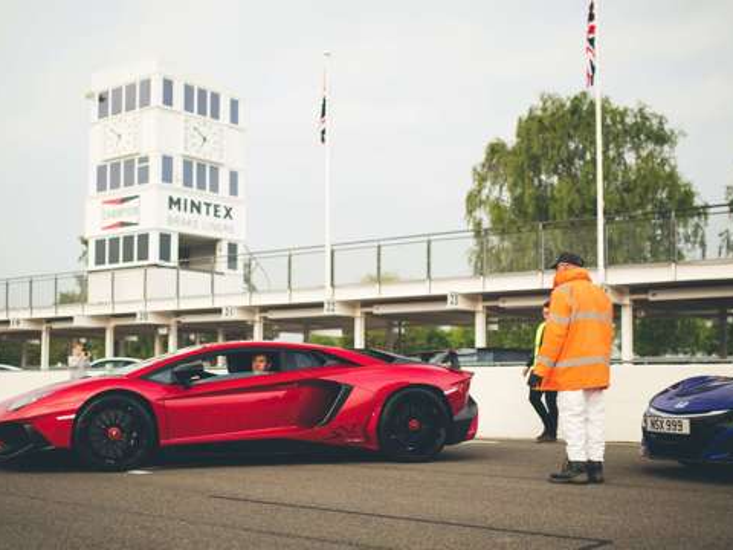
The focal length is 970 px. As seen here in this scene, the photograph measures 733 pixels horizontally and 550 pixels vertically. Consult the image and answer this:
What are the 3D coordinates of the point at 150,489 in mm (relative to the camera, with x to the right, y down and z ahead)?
(-1630, 1618, 7334)

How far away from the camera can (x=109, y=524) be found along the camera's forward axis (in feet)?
18.9

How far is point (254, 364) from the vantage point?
9103mm

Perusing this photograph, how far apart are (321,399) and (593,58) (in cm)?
1556

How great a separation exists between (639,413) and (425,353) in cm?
463

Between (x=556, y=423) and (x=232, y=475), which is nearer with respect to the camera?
(x=232, y=475)

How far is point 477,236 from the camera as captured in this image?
93.1 ft

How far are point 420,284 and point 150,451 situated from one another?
21.7m

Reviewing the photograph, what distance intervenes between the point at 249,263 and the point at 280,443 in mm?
26102

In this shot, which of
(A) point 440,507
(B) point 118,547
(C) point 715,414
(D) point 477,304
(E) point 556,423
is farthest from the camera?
(D) point 477,304

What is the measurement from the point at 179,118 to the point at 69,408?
40.6 meters

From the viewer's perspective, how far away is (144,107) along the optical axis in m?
47.2

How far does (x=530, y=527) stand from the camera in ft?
18.8

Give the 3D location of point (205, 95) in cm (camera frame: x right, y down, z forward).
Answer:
(-818, -911, 4936)

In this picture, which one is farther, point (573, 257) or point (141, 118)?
point (141, 118)

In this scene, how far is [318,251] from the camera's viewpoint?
3233 centimetres

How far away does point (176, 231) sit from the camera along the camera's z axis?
153ft

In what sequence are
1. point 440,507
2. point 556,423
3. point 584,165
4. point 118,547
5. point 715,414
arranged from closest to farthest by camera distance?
point 118,547
point 440,507
point 715,414
point 556,423
point 584,165

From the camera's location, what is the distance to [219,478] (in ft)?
26.5

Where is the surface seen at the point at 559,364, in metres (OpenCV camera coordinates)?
(1.52, 0.70, 7.65)

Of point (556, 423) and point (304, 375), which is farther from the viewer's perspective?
point (556, 423)

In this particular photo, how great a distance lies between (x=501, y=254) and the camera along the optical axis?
2828 centimetres

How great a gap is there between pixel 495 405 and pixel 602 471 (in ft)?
21.7
